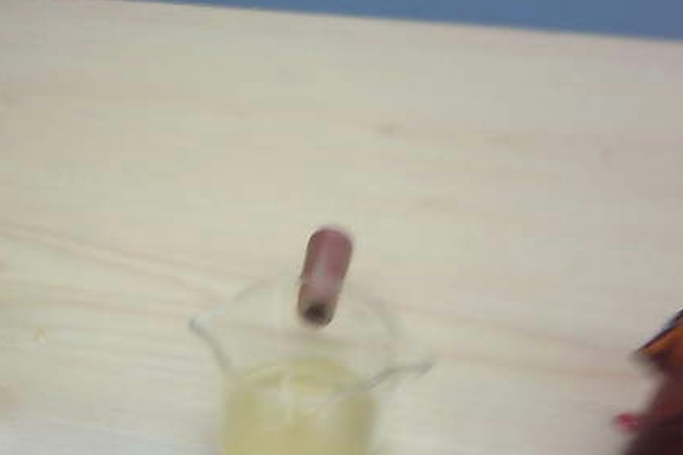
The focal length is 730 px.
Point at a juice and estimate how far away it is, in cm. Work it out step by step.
Position in the image: (295, 441)
Opposite edges: (221, 434), (371, 434)
Size in pixels = 371 − 221 = 150 px
Actual size ≈ 5.6 cm
Distance = focal length × actual size / size in pixels = 730 × 5.6 / 150 = 27.3 cm
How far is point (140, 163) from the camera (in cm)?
43.0
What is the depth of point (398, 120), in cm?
46.8
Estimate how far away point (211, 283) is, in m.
0.34
